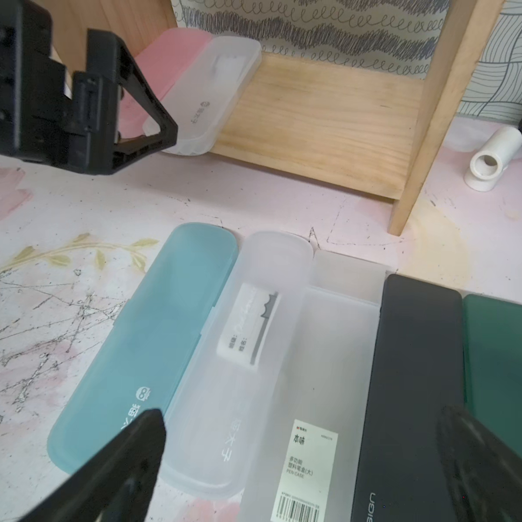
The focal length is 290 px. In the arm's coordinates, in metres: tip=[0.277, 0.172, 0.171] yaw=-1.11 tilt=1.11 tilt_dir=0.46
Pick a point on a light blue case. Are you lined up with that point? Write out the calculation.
Light blue case: pixel (129, 383)
Spot straight below the gripper: (297, 460)
Error right in the picture ≈ -0.136 m
Error up in the picture ≈ 0.047 m
Picture right, in the arm's axes = (cos(yaw), sin(yaw)) = (cos(-1.11), sin(-1.11)) = (0.445, -0.896)
Picture up, in the arm's axes = (-sin(yaw), cos(yaw)) = (0.896, 0.445)
Move = error right * picture right + error up * picture up = -0.136 * (0.445, -0.896) + 0.047 * (0.896, 0.445) = (-0.018, 0.143) m
Goal = tip + move = (0.277, 0.172) + (-0.018, 0.143) = (0.259, 0.315) m
Distance to move = sqrt((-0.018)^2 + 0.143^2) = 0.144 m
Lined up (within 0.02 m)? 0.144 >= 0.02, so no
